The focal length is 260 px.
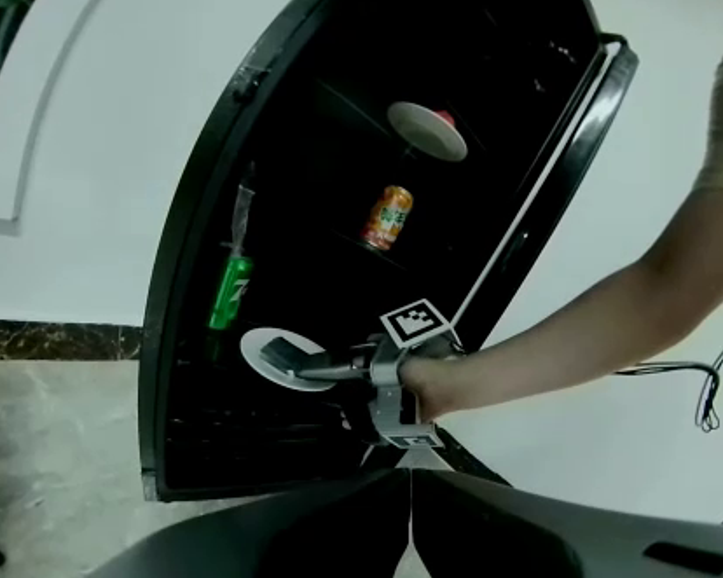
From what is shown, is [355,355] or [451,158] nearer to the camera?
[355,355]

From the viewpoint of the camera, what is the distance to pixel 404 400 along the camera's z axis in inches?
9.40

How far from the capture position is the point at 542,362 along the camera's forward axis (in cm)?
20.1

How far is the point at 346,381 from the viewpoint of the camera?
0.976 feet

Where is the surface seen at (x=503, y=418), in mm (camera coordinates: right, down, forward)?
(390, 348, 599)

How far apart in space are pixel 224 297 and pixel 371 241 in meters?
0.244

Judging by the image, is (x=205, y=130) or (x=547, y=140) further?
(x=547, y=140)

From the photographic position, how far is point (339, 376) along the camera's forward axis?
29.5 cm

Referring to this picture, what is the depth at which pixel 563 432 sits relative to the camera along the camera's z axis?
1.538 feet

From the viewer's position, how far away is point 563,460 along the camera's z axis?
449 mm

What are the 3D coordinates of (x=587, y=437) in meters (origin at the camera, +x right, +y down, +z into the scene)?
(0.534, 0.333, 0.421)

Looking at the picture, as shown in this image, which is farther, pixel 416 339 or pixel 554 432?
pixel 554 432

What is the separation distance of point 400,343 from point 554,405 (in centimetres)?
54.3

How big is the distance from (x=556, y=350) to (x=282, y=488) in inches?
18.78

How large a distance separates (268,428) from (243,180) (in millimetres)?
432

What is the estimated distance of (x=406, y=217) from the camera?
45.5cm

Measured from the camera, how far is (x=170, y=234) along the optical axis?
19.6 cm
